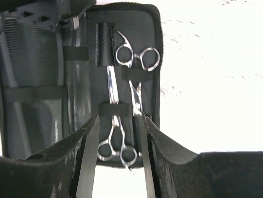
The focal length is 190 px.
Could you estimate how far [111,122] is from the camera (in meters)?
0.256

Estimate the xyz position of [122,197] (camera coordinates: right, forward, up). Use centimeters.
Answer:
(-1.3, 29.0, -14.9)

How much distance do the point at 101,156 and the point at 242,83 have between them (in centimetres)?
21.7

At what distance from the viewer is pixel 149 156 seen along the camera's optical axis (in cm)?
9.3

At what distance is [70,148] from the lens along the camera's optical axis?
8.6 cm

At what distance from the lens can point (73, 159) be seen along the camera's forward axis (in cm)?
7.9

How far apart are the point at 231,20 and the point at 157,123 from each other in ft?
0.534

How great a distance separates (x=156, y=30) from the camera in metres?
0.240

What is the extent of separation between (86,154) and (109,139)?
16.3cm

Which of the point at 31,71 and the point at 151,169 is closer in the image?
the point at 151,169

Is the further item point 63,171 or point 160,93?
point 160,93

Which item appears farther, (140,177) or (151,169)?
(140,177)

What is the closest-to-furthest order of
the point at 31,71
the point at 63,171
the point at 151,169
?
the point at 63,171, the point at 151,169, the point at 31,71

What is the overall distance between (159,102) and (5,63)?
20.6 cm

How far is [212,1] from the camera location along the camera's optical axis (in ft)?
0.782

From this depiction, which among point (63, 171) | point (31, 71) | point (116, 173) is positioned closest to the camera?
point (63, 171)

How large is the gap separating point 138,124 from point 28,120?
0.147 meters

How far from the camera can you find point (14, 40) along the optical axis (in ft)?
0.757

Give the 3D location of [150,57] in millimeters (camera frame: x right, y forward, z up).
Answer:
(25, 244, 52)

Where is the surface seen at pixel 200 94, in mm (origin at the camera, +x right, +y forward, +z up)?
(93, 260, 6)

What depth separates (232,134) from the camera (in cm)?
27.0

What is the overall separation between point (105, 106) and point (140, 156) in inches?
3.40

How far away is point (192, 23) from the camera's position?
0.799 feet
